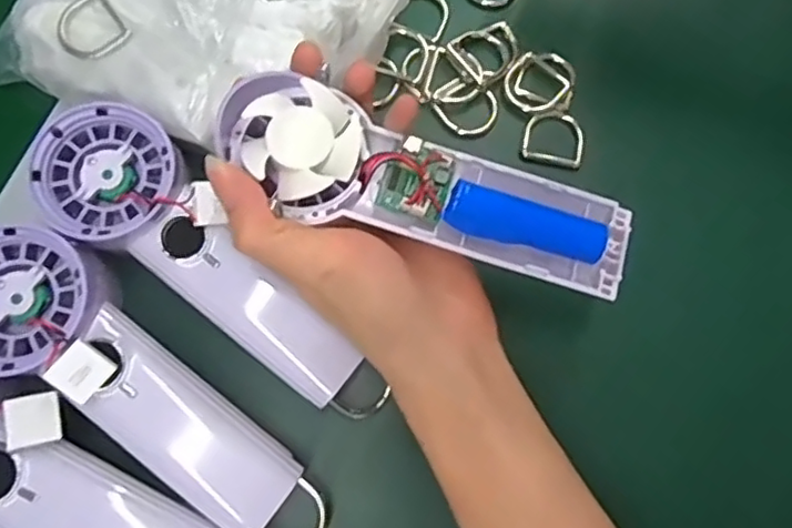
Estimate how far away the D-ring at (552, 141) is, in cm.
37.4
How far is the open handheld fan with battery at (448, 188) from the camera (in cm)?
28.7
